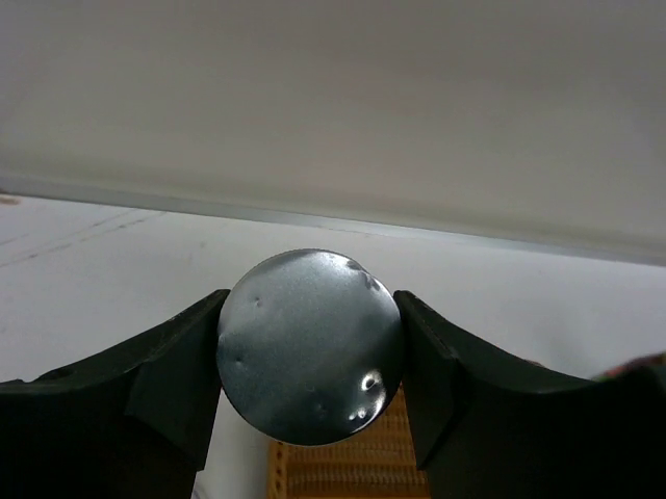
**Question:** What is the distance between the camera and the silver-topped shaker near (304, 327) in centimetres?
**Answer:** about 11.7 cm

**Question:** Depth of the spot at (145, 166) minus depth of the spot at (474, 455) in centimetres?
**Answer:** about 45.0 cm

**Question:** Need the farther of the spot at (492, 310) and the spot at (315, 426) from the camera.
**Answer:** the spot at (492, 310)

**Question:** Compute the depth of the spot at (257, 26) in camera coordinates. (in centimetres)
**Answer:** about 35.9 cm

